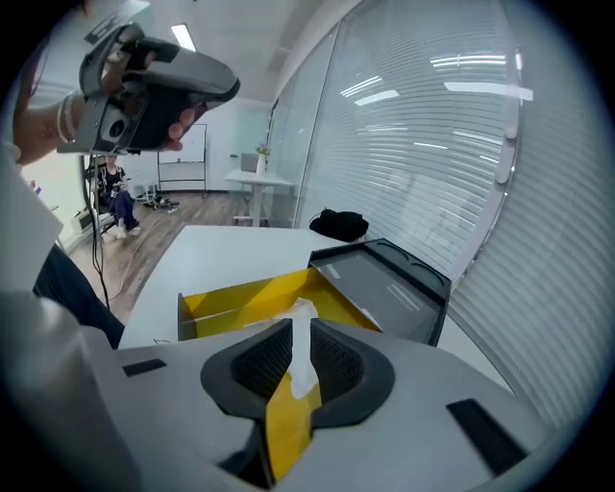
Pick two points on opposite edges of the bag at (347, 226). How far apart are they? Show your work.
Physical size ≈ 18.8 cm
Edge pixels: (315, 218), (366, 231)
Size in pixels = √((366 − 315)² + (231 − 218)²) = 53 px
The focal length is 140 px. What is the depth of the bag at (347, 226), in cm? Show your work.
Distance = focal length × physical size ÷ size in pixels = 140 × 18.8 ÷ 53 = 49.7 cm
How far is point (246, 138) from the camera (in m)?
2.910
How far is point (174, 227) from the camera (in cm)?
164.3
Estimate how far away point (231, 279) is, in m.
0.240
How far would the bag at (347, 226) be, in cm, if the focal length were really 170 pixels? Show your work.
Distance = focal length × physical size ÷ size in pixels = 170 × 18.8 ÷ 53 = 60.3 cm
